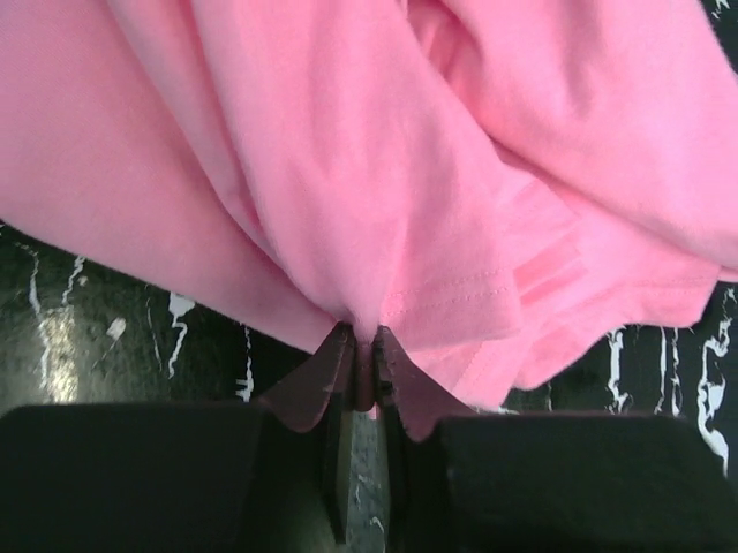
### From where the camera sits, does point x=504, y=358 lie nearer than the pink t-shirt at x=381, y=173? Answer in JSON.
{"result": false}

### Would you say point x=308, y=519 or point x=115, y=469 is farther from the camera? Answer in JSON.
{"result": "point x=308, y=519"}

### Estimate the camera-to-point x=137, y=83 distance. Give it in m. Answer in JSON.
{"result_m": 0.131}

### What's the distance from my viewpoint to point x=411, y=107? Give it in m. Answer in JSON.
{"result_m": 0.131}

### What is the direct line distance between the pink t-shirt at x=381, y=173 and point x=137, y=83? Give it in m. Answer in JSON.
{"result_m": 0.077}

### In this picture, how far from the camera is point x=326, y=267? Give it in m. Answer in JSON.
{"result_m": 0.131}

